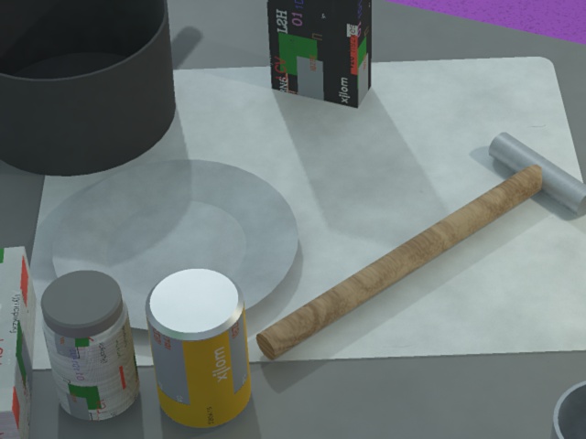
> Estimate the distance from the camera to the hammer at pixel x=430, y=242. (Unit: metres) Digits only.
1.21
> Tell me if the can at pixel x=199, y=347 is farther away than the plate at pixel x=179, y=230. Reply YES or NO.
NO
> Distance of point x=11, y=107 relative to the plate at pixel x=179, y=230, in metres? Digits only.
0.19
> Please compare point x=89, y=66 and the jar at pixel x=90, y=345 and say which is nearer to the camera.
jar at pixel x=90, y=345
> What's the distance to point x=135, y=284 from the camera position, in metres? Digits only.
1.21
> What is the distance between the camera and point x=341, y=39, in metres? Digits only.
1.34
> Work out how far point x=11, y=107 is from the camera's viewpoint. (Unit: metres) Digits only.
1.28
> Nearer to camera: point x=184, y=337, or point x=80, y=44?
point x=184, y=337
